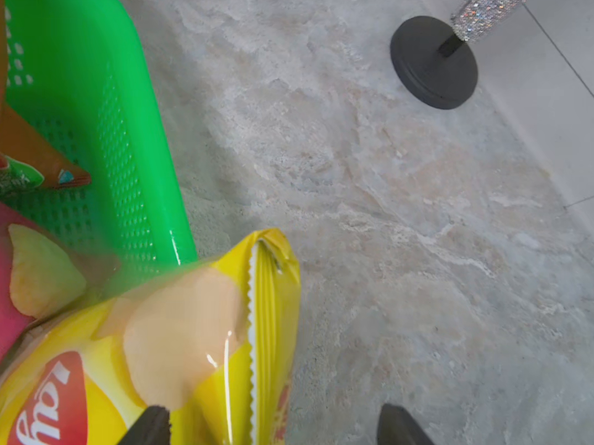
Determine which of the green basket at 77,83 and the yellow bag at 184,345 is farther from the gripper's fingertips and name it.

the green basket

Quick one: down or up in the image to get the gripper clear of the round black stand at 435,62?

down

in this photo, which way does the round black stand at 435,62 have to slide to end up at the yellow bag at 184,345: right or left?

left

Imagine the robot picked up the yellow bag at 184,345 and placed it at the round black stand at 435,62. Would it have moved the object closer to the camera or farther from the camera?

farther

